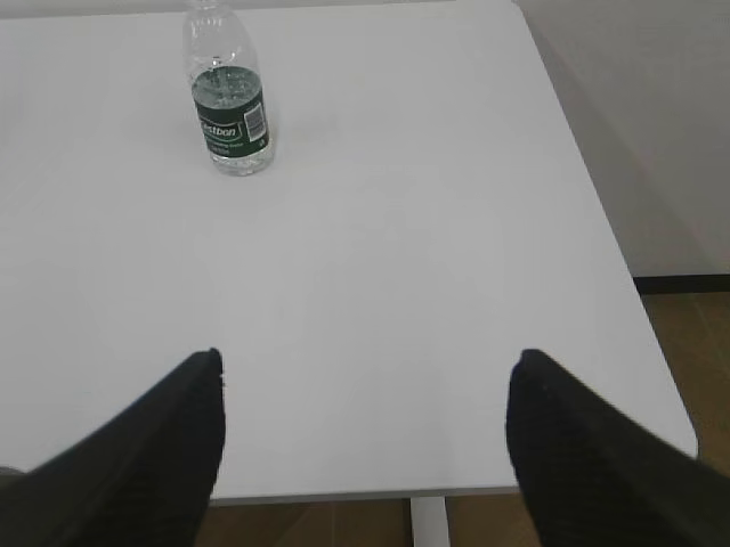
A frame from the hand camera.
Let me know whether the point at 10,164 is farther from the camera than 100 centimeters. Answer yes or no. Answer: No
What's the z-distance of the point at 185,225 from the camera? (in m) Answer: 0.483 meters from the camera.
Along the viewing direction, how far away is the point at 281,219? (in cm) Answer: Maybe 48.6 centimeters.
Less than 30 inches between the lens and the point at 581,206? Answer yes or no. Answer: Yes
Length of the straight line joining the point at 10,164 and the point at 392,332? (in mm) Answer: ~395 millimeters
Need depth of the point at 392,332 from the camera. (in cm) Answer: The depth is 41.1 centimeters.
